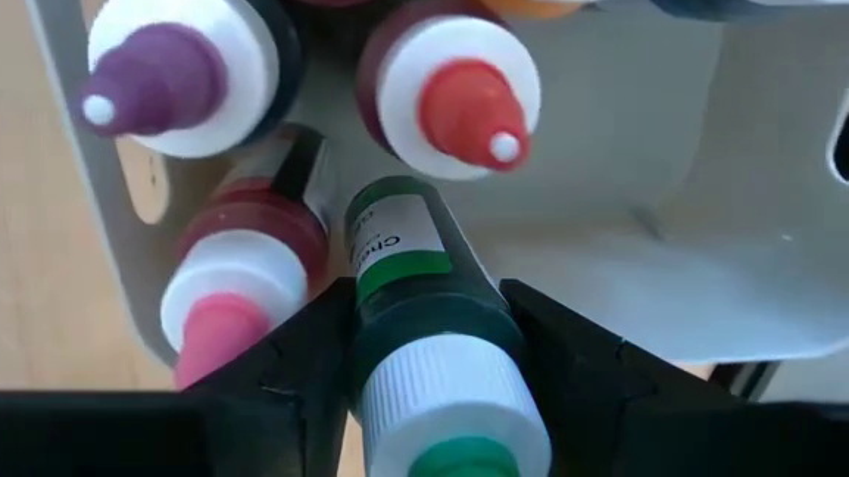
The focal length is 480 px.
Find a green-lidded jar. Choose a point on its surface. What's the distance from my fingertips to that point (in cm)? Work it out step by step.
Where the fingertips would meet: pixel (426, 300), depth ~ 11.0 cm
Green-lidded jar: pixel (445, 410), depth ~ 6.4 cm
Ahead = object depth - fingertip depth = 6.4 - 11.0 = -4.6 cm
Right of the fingertips ~ -0.2 cm
Down from the fingertips ~ 0.7 cm
Distance = sqrt(ahead**2 + right**2 + down**2) = sqrt((-4.6)**2 + (-0.2)**2 + 0.7**2) = 4.7 cm
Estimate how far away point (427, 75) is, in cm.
7.9
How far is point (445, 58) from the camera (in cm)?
7.8
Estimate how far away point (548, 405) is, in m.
0.08
